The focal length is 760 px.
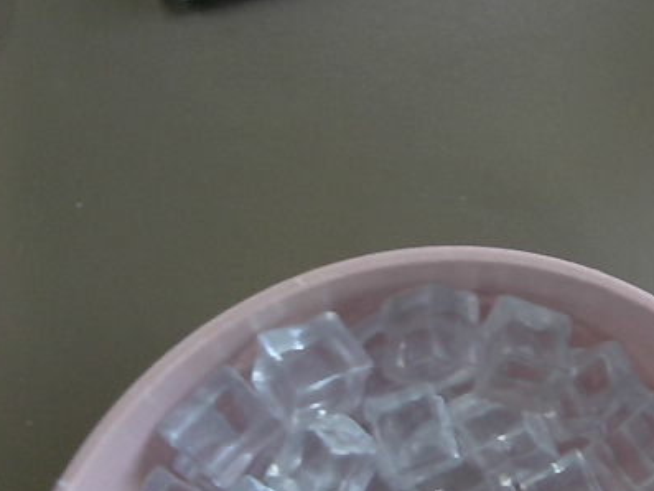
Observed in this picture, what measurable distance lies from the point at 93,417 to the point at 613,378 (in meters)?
0.175

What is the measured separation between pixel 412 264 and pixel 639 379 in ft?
0.261

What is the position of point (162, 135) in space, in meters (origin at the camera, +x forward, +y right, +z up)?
(0.279, -0.058, 0.039)

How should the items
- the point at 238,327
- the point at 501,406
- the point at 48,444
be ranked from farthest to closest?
the point at 48,444
the point at 501,406
the point at 238,327

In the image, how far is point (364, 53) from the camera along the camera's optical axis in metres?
0.279

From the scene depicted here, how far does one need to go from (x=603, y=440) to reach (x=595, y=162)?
11.2 cm

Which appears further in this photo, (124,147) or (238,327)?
(124,147)

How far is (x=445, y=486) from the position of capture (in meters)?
0.207

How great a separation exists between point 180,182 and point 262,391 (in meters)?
0.107

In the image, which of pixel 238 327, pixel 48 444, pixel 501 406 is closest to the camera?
pixel 238 327

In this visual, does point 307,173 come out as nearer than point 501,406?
No

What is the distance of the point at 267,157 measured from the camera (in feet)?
0.908

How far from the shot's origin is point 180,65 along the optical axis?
28.0 cm

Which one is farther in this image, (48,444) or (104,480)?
(48,444)

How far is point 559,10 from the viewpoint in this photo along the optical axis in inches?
10.97

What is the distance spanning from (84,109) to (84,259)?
5.3 centimetres

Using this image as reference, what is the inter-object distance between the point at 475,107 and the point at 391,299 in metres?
0.108

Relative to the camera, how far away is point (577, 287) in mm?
177

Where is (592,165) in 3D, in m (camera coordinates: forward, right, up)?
(0.273, 0.098, 0.030)

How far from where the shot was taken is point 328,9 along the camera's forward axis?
281 millimetres

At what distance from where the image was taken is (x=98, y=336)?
27.3 centimetres

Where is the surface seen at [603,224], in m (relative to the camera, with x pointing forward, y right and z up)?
(0.271, 0.101, 0.008)

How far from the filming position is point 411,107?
0.909 feet
